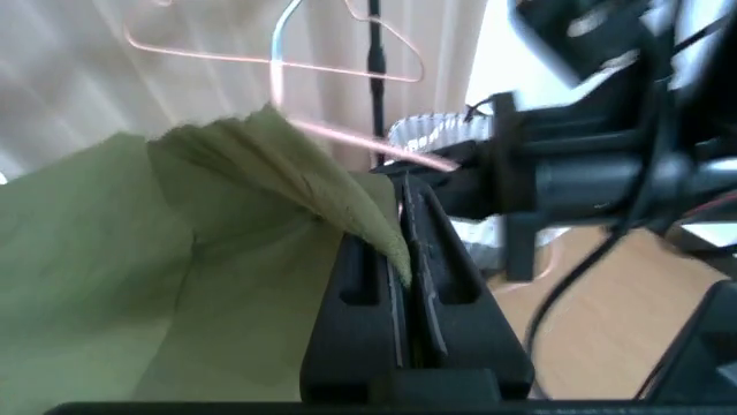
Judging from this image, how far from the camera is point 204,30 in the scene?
0.648m

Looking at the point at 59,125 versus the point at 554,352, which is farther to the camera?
the point at 554,352

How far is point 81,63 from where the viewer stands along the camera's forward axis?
559 mm

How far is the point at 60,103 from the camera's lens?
575mm

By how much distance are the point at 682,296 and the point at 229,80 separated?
58.09 inches

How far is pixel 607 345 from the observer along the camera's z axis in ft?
3.693

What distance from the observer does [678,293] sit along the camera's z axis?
1206mm

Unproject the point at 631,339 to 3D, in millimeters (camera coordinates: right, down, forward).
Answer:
(815, 407, 1134)

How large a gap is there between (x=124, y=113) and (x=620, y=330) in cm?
141.7

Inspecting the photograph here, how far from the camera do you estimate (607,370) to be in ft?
3.566

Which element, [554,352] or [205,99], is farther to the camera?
[554,352]

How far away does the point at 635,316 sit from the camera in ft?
3.841

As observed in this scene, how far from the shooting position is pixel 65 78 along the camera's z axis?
21.96 inches

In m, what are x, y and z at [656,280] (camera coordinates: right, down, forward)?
(0.971, 0.248, 1.234)

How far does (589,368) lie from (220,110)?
121.4 centimetres

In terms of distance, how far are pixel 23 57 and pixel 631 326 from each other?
5.097 feet

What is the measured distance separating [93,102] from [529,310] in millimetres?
1233

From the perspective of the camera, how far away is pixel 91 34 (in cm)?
54.1

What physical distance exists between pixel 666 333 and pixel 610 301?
0.543 feet

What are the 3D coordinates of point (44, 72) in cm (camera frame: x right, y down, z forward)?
(-45.7, -19.1, 53.4)
